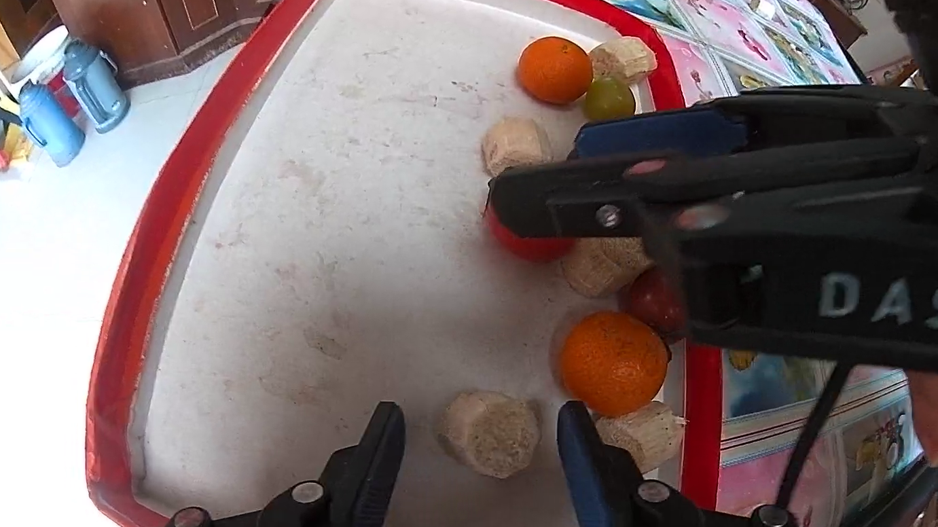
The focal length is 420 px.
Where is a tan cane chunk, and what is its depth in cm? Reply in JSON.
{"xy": [491, 432], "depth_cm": 11.0}
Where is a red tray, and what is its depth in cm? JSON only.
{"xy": [161, 212], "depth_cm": 10.7}
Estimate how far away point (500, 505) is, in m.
0.128
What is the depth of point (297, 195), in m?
0.145
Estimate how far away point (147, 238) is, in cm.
10.1
